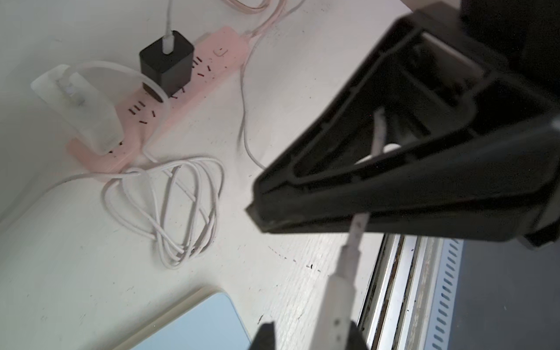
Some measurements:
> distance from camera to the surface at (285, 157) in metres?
About 0.100 meters.
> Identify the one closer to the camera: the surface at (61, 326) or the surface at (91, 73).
Pretty sure it's the surface at (61, 326).
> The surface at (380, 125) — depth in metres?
I'd estimate 0.109 meters.
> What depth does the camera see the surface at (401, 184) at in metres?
I'd say 0.075 meters.
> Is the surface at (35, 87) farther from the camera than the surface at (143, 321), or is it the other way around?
Probably the surface at (143, 321).
